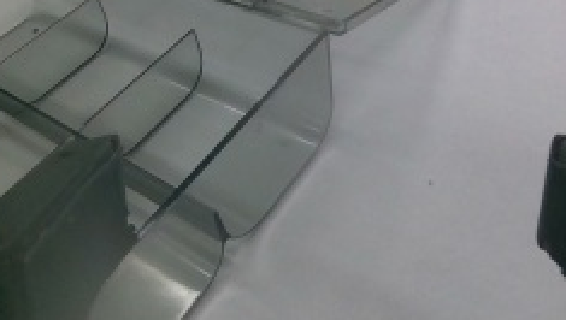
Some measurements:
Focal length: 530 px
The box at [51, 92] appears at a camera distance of 223 mm.
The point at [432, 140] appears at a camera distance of 180 mm.
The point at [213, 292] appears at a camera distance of 157 mm.
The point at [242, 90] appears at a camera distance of 207 mm.
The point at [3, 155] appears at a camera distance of 203 mm.
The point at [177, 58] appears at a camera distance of 199 mm.
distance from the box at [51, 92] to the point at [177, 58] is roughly 64 mm
